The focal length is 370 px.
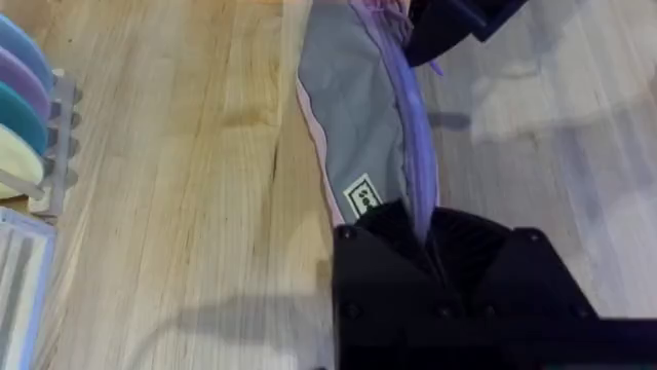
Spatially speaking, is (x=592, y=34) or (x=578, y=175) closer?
(x=578, y=175)

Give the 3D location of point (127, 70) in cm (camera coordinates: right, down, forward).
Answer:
(-17.6, -10.5, 33.2)

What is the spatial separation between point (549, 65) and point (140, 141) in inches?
14.24

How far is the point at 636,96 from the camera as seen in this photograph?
1.063 feet

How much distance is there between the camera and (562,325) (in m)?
0.093

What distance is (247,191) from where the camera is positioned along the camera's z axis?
28.9 centimetres

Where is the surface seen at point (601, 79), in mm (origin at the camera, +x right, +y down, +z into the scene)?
(244, -96, 330)

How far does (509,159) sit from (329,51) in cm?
16.7

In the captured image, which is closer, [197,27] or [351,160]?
[351,160]

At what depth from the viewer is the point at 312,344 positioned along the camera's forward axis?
9.75 inches

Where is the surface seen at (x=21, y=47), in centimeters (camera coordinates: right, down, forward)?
(-20.2, -9.4, 24.8)

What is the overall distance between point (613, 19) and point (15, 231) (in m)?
0.525

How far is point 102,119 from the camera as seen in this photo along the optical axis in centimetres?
31.3

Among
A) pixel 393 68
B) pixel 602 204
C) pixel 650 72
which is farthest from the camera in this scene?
pixel 650 72

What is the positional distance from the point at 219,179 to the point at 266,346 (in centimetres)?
12.8

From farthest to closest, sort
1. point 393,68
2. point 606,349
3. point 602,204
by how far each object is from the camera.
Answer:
point 602,204 → point 393,68 → point 606,349

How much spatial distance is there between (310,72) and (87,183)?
0.193 meters

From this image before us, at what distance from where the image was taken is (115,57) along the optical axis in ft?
1.108

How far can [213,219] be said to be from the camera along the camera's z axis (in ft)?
0.919

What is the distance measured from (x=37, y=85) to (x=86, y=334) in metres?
0.171

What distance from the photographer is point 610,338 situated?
8.7 centimetres

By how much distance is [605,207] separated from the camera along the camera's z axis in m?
0.286

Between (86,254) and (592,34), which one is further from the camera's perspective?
(592,34)
